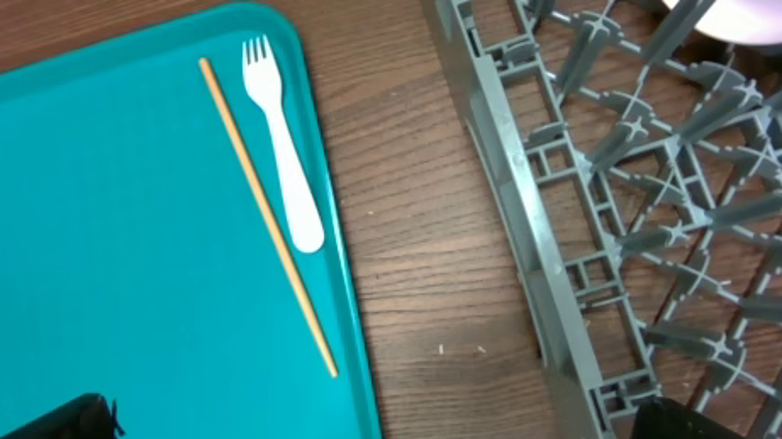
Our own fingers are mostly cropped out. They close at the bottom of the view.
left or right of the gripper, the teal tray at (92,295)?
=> left
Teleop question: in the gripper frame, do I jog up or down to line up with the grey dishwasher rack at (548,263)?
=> down
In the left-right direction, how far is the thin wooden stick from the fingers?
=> left: 73 mm
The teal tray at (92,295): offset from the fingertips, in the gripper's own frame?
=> left: 204 mm; down: 139 mm; forward: 264 mm
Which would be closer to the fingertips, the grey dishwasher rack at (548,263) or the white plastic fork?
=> the grey dishwasher rack
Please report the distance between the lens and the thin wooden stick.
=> 373 mm
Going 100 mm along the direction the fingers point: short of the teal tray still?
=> yes
